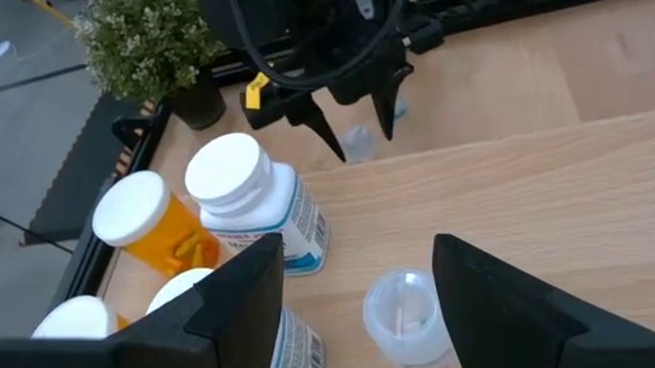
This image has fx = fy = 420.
Question: I want to point straight at the pale translucent cap located at (81, 319). In my camera view, up or down? Return JSON.
Answer: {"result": "down"}

Question: Horizontally speaking, is the white bottle located at (245, 188) right of the tool tip? Return JSON.
Answer: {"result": false}

Question: how far left or right do the fingers have to go to be in line with the round white cap located at (129, 209)
I need it in cm. Return JSON. Use signs: + is right.
Answer: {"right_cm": -11.3}

